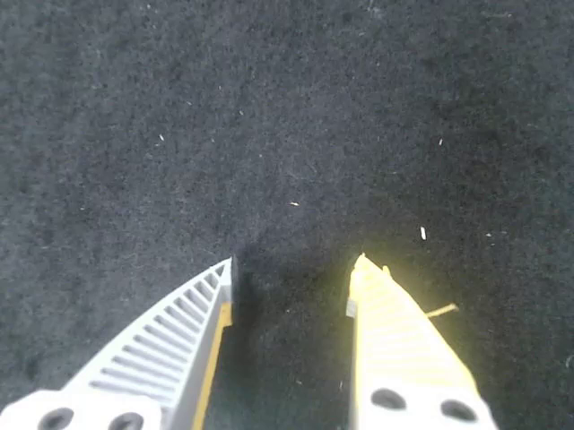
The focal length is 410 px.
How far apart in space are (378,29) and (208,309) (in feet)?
0.33

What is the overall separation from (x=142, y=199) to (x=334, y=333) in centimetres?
7.3

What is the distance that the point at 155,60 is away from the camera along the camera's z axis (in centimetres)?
12.6

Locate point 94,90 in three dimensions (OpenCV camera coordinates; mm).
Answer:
(-55, -36, 124)

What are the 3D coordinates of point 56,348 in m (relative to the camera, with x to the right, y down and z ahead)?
(-0.065, 0.041, 0.121)

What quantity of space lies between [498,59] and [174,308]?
128mm

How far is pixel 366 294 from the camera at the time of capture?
0.10 m

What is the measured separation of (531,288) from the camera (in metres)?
0.13

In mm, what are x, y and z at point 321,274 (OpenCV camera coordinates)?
(14, 21, 129)

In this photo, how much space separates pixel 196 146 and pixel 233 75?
0.03 meters

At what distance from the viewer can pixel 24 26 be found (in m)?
0.12

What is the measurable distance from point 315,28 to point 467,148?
63mm

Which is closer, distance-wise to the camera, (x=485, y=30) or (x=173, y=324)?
(x=173, y=324)

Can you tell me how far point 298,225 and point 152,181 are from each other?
0.154ft

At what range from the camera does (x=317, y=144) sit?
0.13m

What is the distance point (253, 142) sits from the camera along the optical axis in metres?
0.13

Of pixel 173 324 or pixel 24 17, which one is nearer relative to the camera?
pixel 173 324

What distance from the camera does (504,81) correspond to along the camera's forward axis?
136 mm

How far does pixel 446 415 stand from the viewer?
2.79 inches

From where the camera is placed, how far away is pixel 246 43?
0.13 m
